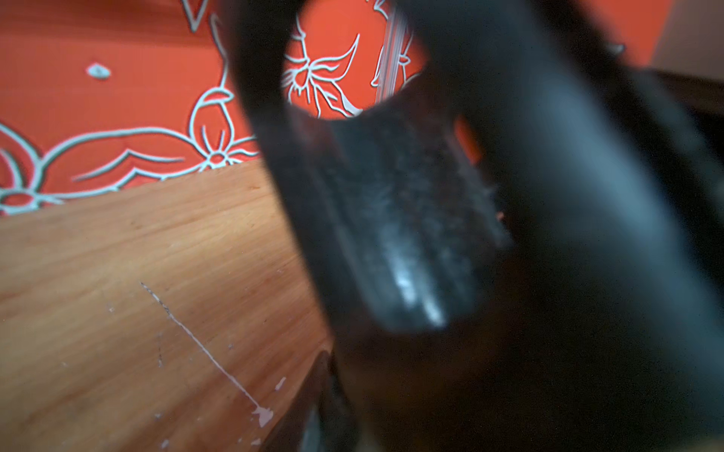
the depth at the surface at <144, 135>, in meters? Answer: 0.347 m.
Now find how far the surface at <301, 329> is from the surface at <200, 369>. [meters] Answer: 0.079 m.
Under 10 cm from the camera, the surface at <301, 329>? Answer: Nope.
